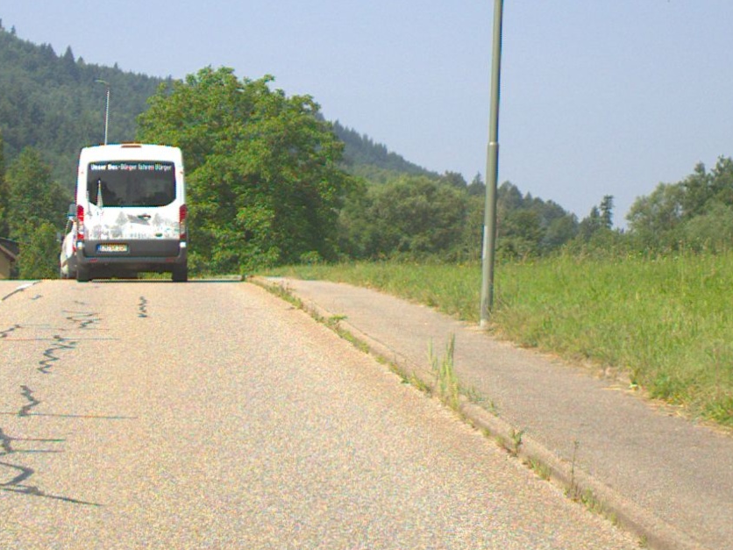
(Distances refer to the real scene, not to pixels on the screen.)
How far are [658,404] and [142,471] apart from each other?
5445mm

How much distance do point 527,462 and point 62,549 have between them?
465 centimetres

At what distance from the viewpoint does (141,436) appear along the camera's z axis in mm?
17654

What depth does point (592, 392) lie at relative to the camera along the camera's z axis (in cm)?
2074

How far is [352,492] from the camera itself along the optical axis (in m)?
14.6

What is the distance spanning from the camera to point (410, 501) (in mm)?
14271

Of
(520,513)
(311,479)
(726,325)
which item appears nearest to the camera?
(520,513)

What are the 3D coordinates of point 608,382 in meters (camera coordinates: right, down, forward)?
(1.74, 0.76, 21.76)

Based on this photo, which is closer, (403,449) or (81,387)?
(403,449)

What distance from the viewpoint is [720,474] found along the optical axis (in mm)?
15180

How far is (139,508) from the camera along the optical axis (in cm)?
1371

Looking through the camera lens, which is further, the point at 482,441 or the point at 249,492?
the point at 482,441

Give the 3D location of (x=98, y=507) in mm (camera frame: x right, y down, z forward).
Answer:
(-1224, 1057, 13709)

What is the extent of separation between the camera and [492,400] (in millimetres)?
19651

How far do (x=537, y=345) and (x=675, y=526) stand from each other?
547 inches

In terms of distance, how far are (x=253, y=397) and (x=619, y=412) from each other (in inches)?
116

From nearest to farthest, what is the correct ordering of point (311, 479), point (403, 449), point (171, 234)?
1. point (311, 479)
2. point (403, 449)
3. point (171, 234)

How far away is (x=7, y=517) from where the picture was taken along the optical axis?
43.5 feet

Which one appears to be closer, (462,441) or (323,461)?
(323,461)

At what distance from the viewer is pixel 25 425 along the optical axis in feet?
59.1

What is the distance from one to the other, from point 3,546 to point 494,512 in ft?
8.67

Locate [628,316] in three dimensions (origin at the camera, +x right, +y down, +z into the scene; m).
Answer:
(2.24, 0.35, 25.90)

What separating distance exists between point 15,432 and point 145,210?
3522cm
